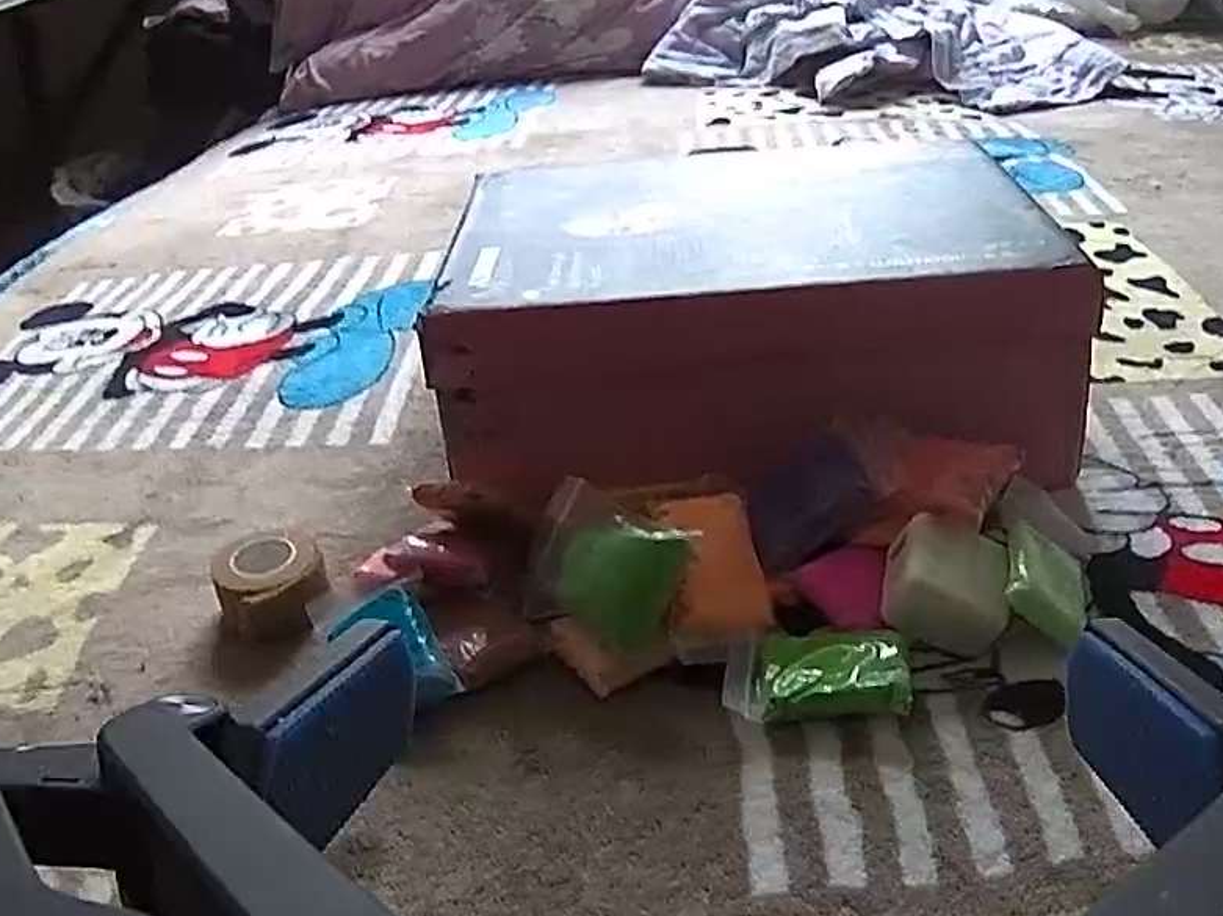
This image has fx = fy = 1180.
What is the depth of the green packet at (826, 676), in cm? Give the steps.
Physical size ≈ 5.3 cm
Edges: (757, 683), (908, 669)
Size in the image = √((908 − 757)² + (683 − 669)²) = 152 px
Distance = focal length × physical size ÷ size in the image = 1180 × 5.3 ÷ 152 = 41.1 cm
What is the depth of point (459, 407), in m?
0.483
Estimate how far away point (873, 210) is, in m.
0.557
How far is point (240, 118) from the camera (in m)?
1.669
